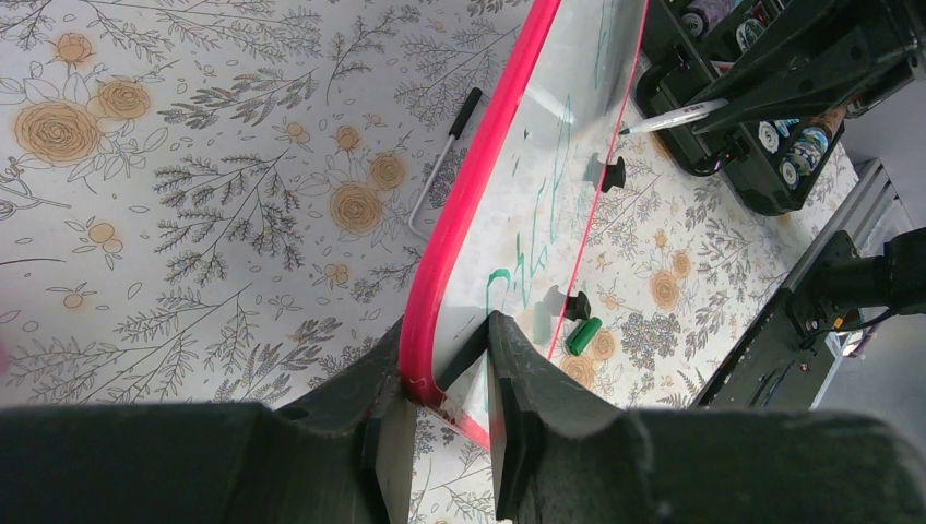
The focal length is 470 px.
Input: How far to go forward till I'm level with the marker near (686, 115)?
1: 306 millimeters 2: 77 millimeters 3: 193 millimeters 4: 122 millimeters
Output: 3
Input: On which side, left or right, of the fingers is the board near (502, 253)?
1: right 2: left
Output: 1
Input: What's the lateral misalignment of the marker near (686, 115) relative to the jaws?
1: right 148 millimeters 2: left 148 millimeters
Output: 1
